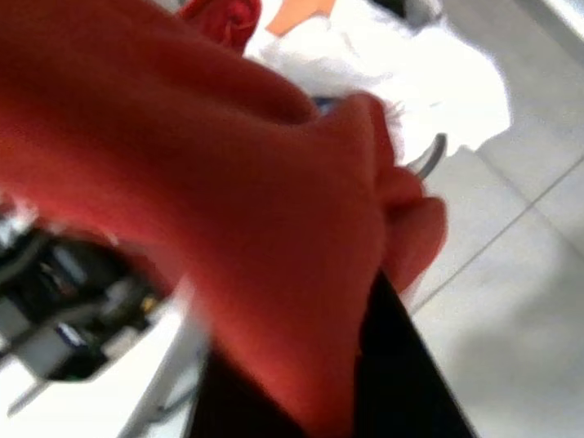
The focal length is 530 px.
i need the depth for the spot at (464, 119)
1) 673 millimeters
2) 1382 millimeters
1) 673 millimeters
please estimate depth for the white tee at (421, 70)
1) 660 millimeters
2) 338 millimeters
1) 660 millimeters
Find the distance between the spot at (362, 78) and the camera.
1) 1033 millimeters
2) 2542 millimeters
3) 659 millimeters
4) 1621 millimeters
3) 659 millimeters
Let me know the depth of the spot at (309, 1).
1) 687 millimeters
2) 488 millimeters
1) 687 millimeters
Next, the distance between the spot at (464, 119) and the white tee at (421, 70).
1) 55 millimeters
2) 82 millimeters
2) 82 millimeters
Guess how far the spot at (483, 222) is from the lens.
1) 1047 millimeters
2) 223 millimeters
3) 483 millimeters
1) 1047 millimeters
